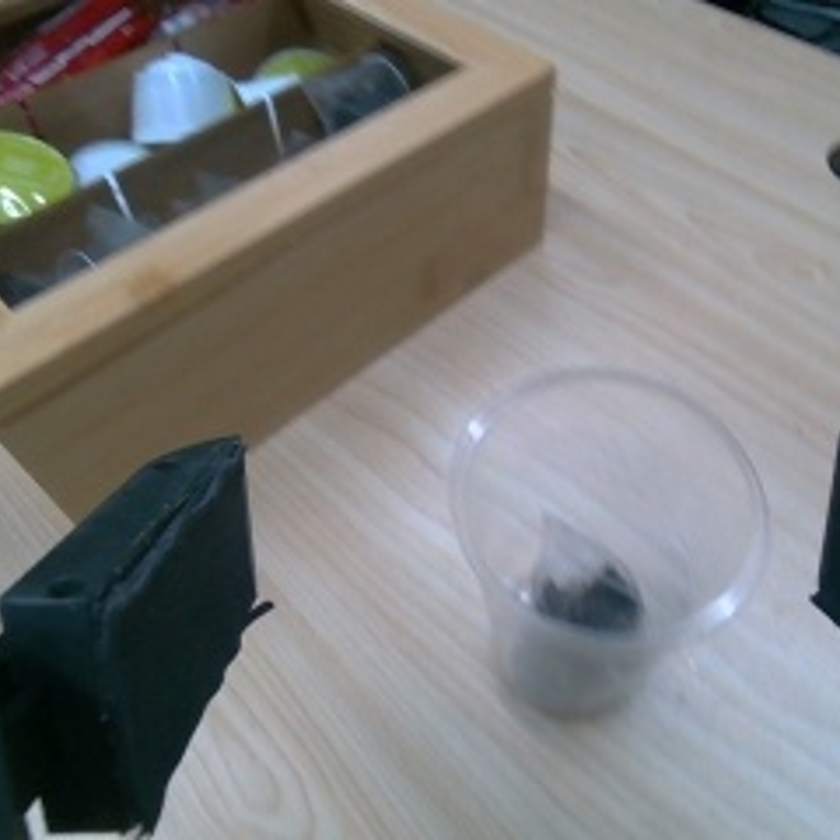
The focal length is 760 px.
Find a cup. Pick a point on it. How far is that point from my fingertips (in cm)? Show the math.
Where the fingertips would meet: pixel (534, 464), depth ≈ 11.2 cm
Cup: pixel (183, 99), depth ≈ 30.9 cm
Ahead = object depth - fingertip depth = 30.9 - 11.2 = 19.7 cm
Right of the fingertips ≈ -12.7 cm
Down from the fingertips ≈ -13.7 cm
Distance = √(ahead² + right² + down²) = √(19.7² + (-12.7)² + (-13.7)²) = 27.1 cm
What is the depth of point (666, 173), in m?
0.387
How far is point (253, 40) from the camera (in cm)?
35.0
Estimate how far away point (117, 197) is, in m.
0.275
